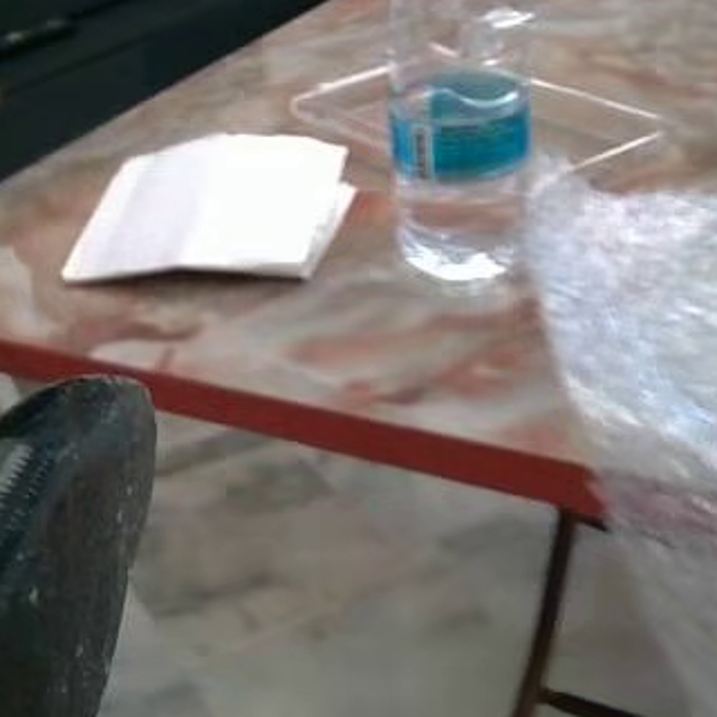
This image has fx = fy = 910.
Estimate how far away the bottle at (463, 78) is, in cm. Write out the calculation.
Physical size ≈ 4.6 cm
Opposite edges: (393, 78), (527, 78)
Size in the image = 527 − 393 = 134 px
Distance from the camera = focal length × physical size / size in the image = 910 × 4.6 / 134 = 31.2 cm
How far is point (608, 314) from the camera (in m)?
0.281
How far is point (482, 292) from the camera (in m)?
0.329
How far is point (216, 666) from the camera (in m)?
1.029
